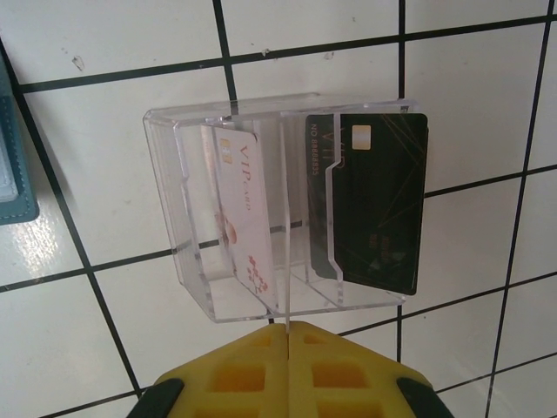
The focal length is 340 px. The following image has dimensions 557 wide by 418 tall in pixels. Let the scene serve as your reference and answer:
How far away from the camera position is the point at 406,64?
7.85 inches

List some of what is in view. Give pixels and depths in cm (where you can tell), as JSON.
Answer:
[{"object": "holder", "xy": [13, 166], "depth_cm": 15.7}, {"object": "clear tray", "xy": [166, 174]}]

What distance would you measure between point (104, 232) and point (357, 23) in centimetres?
18.2

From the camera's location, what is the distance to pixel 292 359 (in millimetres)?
69

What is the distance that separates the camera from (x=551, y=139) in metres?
0.243

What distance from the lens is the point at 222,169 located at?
173mm

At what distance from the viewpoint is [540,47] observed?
0.215 m

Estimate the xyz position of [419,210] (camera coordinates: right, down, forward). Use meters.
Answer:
(0.064, -0.001, 0.156)

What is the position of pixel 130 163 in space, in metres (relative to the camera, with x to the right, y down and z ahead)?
(-0.079, -0.027, 0.184)

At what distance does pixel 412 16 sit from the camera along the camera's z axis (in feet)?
0.625

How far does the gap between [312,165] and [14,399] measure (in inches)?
9.36

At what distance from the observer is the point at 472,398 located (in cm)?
33.1

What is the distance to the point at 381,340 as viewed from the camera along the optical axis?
275 mm

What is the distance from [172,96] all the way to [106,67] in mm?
33

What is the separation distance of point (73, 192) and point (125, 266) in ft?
0.167

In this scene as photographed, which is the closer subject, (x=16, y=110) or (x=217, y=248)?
(x=16, y=110)

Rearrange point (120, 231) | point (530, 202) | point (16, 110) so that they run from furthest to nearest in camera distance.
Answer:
point (530, 202) → point (120, 231) → point (16, 110)

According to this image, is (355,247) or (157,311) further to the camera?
(157,311)
